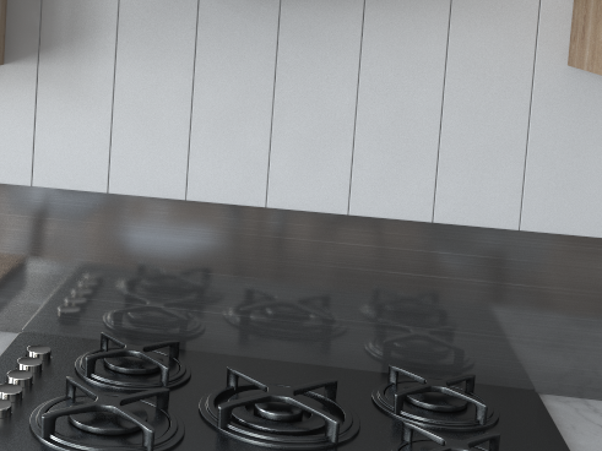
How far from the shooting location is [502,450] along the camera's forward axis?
186 centimetres

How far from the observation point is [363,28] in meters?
2.02

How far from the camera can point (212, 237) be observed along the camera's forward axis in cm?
210

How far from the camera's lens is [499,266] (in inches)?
83.0

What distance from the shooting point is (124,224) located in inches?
82.7

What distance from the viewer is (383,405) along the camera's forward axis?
1.98 metres

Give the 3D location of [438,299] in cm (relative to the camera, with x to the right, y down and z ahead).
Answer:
(25, 13, 212)

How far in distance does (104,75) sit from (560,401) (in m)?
1.02

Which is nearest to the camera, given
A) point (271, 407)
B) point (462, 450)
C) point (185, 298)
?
point (462, 450)

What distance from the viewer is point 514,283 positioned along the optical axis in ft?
6.93

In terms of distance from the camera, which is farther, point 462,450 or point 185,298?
point 185,298

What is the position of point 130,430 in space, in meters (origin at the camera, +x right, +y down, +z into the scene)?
(-0.26, 0.32, 1.72)

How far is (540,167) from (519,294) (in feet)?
0.78

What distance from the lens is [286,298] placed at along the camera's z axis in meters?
2.13

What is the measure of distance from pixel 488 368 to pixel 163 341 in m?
0.60

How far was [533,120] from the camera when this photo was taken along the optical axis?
2.05m

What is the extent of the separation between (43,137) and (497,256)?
877 millimetres

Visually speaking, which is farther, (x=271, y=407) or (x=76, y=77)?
(x=76, y=77)

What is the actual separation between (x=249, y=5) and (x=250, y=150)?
274mm

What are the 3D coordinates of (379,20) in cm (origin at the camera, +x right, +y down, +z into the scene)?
(15, -38, 202)

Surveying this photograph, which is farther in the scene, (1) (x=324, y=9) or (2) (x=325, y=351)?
(2) (x=325, y=351)

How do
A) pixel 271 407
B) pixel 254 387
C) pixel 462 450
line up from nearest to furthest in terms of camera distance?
pixel 462 450
pixel 271 407
pixel 254 387

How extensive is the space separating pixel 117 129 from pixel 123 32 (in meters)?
0.19
